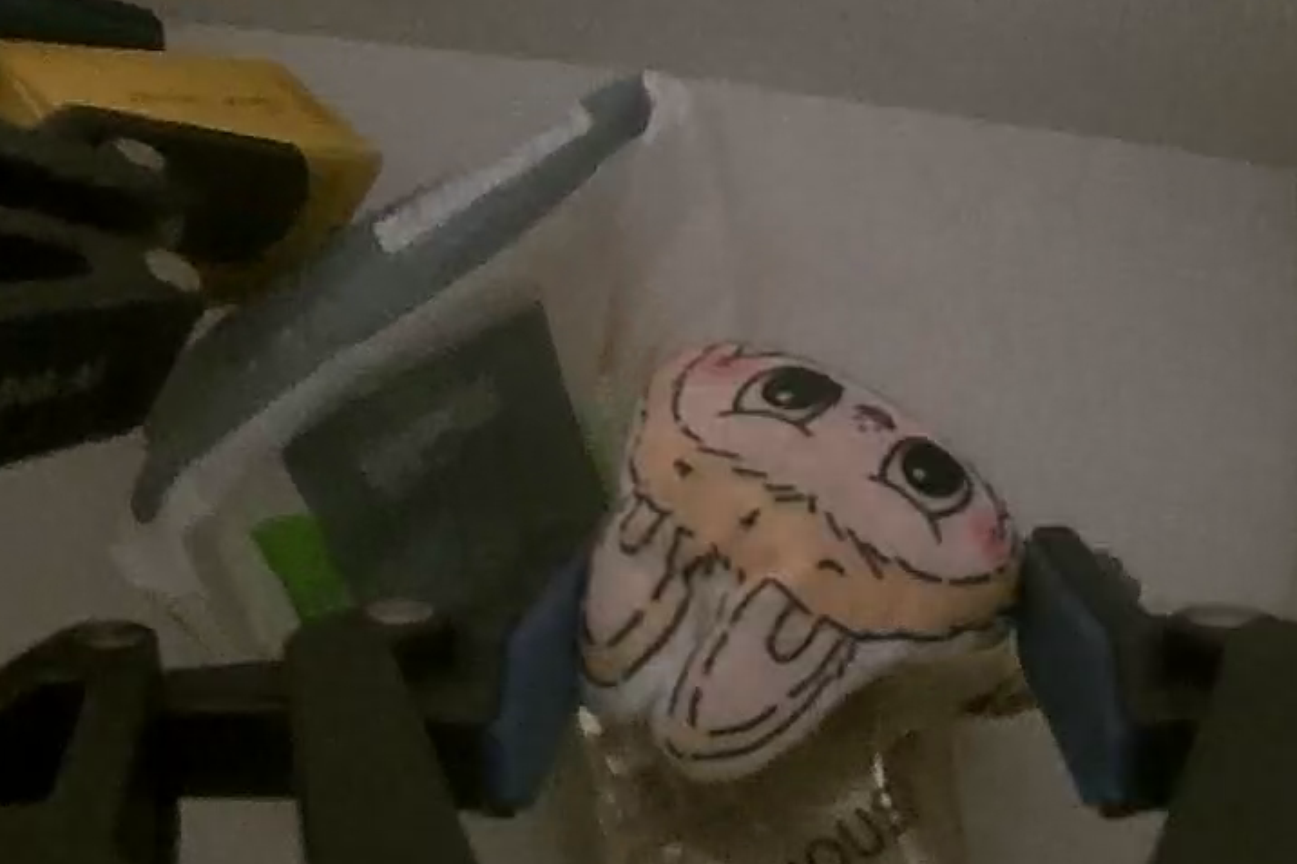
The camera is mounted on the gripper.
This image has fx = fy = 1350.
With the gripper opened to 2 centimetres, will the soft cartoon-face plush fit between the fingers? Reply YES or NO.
NO.
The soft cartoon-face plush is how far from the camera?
13.0 centimetres.
